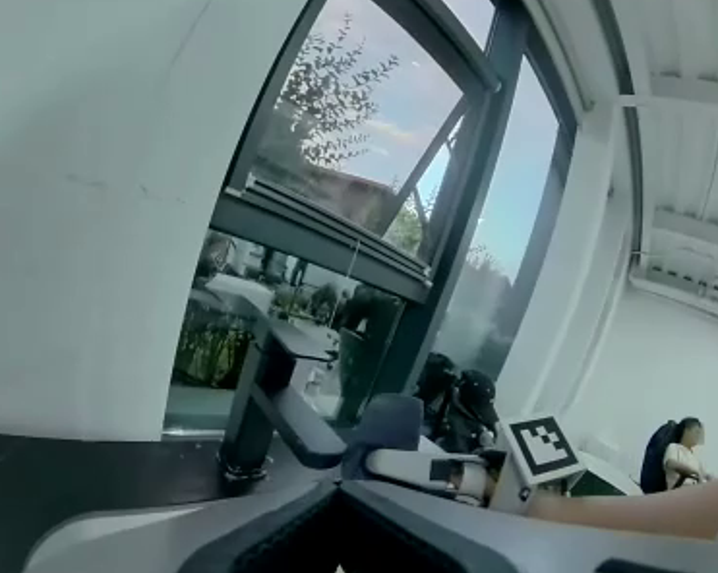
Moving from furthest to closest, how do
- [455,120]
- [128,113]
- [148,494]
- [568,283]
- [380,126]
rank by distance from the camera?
1. [568,283]
2. [455,120]
3. [380,126]
4. [128,113]
5. [148,494]

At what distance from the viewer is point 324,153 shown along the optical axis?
0.726 m

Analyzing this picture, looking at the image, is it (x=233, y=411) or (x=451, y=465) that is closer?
(x=451, y=465)

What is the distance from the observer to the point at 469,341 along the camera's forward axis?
5.175 feet

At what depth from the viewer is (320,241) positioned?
0.711 m

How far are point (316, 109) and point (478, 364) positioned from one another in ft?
5.400

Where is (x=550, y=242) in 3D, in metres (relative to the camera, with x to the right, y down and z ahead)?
(1.102, -0.281, 1.566)

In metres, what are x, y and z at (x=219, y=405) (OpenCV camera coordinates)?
(-0.429, 0.357, 0.784)

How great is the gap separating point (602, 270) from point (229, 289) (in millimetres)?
2749

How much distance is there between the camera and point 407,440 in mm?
250

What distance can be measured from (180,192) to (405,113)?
80.2 cm

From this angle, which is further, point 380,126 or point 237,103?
point 380,126

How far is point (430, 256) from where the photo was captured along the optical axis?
0.997m

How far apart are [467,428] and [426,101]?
135.4 cm

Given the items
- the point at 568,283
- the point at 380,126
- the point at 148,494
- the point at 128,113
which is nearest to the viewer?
the point at 148,494

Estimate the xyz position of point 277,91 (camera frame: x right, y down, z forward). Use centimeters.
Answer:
(-16.3, -42.0, 56.9)

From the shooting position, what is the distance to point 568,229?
1522mm

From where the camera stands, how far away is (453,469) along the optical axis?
20.9 cm

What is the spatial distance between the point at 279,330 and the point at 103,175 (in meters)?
0.232

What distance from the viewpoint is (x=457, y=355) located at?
154.2 centimetres

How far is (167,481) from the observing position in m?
0.215

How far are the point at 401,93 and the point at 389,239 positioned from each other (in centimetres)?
44.9

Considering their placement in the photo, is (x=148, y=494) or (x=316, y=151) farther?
(x=316, y=151)
